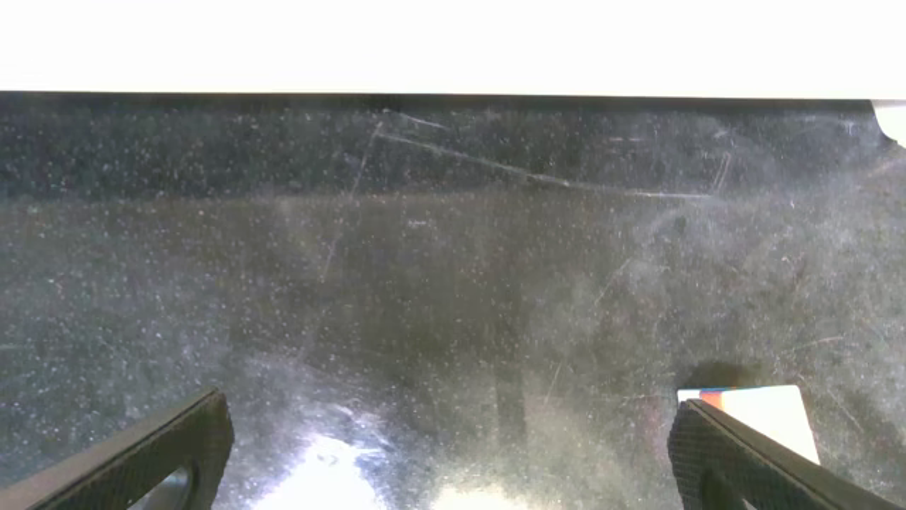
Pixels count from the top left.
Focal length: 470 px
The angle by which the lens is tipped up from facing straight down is 19°.
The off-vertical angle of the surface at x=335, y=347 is 90°.
